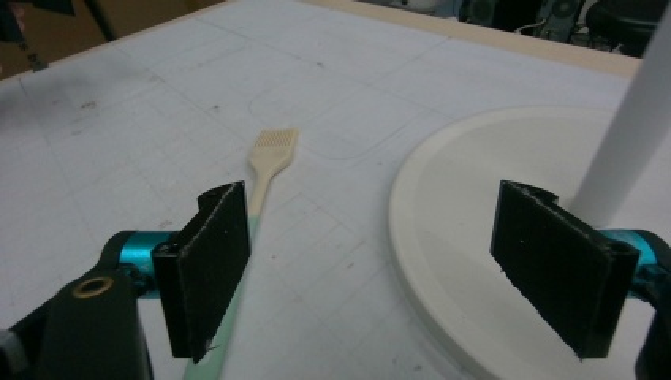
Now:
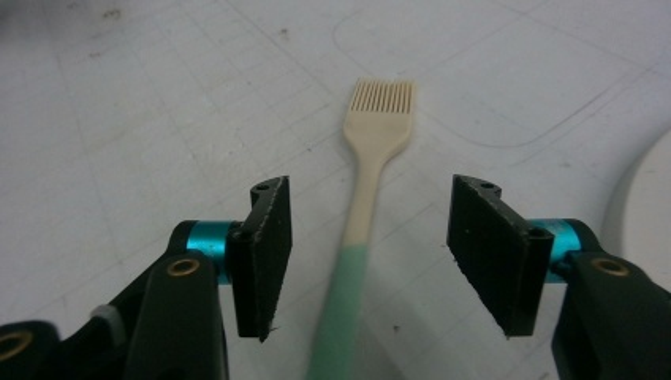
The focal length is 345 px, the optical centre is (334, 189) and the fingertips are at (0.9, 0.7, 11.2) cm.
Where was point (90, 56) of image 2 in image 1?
[73, 134]
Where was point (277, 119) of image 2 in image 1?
[208, 159]
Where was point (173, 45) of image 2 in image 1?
[136, 121]
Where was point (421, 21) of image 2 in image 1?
[306, 93]
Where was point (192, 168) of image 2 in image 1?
[149, 193]
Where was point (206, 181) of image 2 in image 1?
[160, 199]
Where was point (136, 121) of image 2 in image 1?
[109, 170]
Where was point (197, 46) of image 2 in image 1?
[154, 121]
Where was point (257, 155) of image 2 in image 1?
[194, 181]
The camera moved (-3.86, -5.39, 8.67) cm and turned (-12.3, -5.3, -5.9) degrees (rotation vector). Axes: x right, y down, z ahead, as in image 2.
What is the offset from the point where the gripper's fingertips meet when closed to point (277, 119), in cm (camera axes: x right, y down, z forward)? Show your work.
Same point in image 1: (208, 159)
Lens distortion: small
Corrected for the turn = (208, 159) rotated by (12.3, 5.3, 5.9) degrees = (246, 72)
Disparity in y = 72 - 119 = -47 px
Pixels from centre = 72 - 189 = -117 px
Depth = (focal length · move down - pixels from centre · move ahead) / disparity = (345 · (-5.39) - (-117) · 8.67) / (-47) = (-1859.55 - (-1014.39)) / (-47) = -845.16 / (-47) = 18.0 cm
Right of the camera = (x - centre x) · depth / focal length = (277 - 334) · 18.0 / 345 = -3.0 cm
Down from the camera = (y - centre y) · depth / focal length = (119 - 189) · 18.0 / 345 = -3.7 cm
Offset = (right, down, depth) - fingertips = (-3.0, -3.7, 18.0) - (0.9, 0.7, 11.2) = (-3.9, -4.4, 6.8) cm
Between the fingers? no
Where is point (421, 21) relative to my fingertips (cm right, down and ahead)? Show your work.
Same point in image 1: (306, 93)
Lens distortion: small
Corrected for the turn = (306, 93) rotated by (12.3, 5.3, 5.9) degrees = (352, 6)
Disparity in x = 352 - 421 = -69 px
Pixels from centre = 352 - 334 = 18 px
Depth = (focal length · move right - pixels from centre · move ahead) / disparity = (345 · (-3.86) - 18 · 8.67) / (-69) = (-1331.7 - 156.06) / (-69) = -1487.76 / (-69) = 21.6 cm
Right of the camera = (x - centre x) · depth / focal length = (421 - 334) · 21.6 / 345 = 5.4 cm
Down from the camera = (y - centre y) · depth / focal length = (21 - 189) · 21.6 / 345 = -10.5 cm
Offset = (right, down, depth) - fingertips = (5.4, -10.5, 21.6) - (0.9, 0.7, 11.2) = (4.5, -11.2, 10.4) cm
Between the fingers? no
